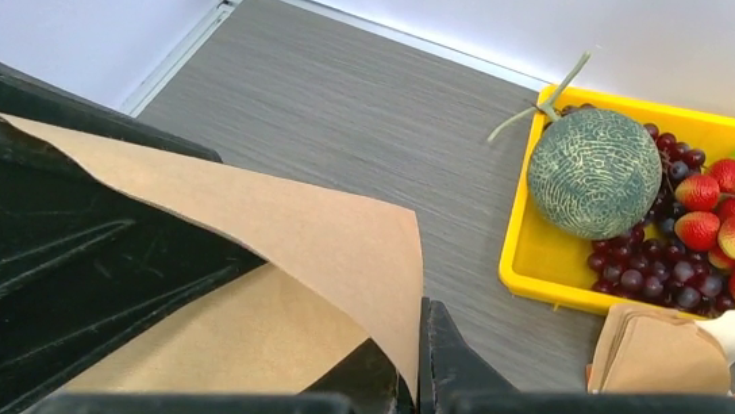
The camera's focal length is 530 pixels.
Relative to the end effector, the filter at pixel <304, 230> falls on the left.
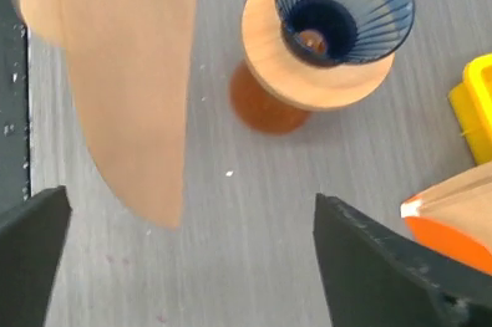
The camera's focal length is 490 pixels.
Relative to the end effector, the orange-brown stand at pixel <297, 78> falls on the right.
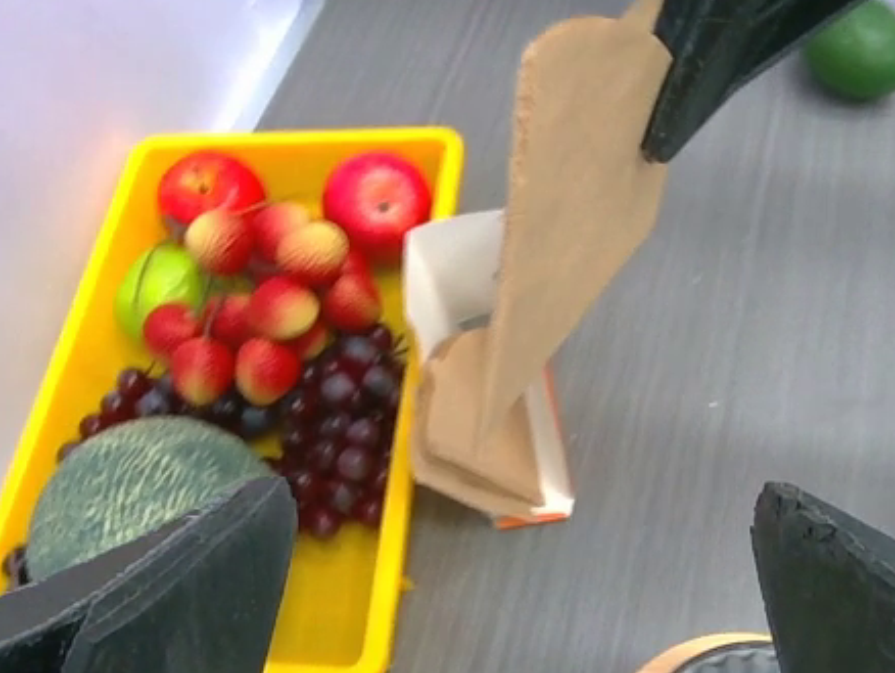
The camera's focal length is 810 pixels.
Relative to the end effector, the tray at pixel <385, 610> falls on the left.
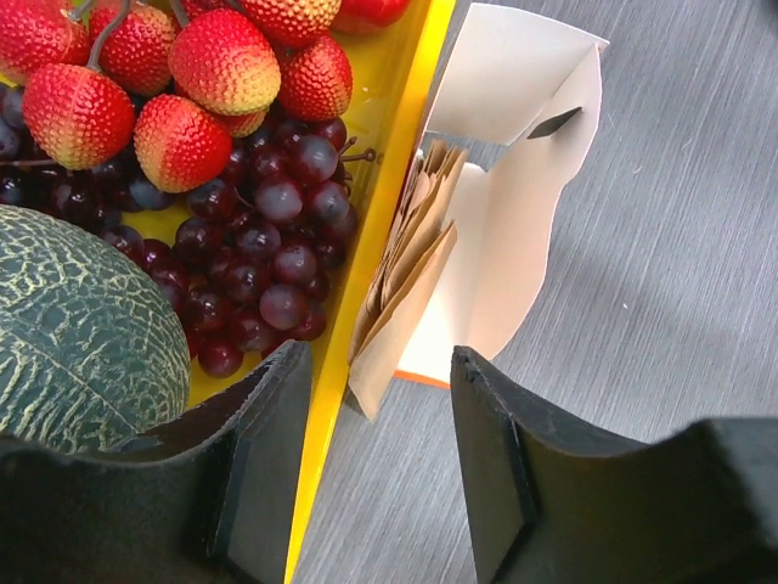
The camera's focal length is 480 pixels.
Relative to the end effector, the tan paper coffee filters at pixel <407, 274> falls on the right.
